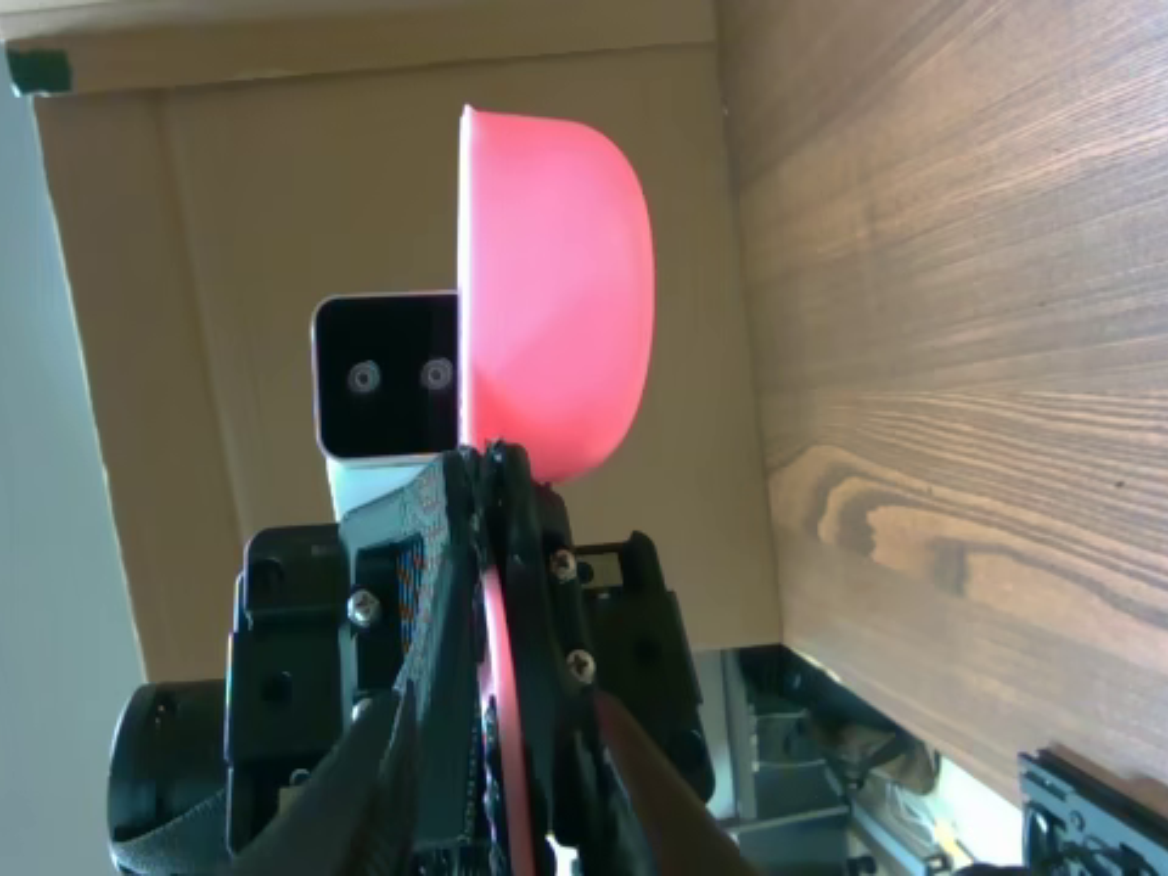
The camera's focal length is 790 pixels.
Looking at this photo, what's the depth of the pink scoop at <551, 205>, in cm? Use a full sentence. Along the camera's viewing axis, the pink scoop at <551, 205> is 12.9cm out.
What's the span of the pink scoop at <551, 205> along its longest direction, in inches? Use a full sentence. The span of the pink scoop at <551, 205> along its longest direction is 2.5in.
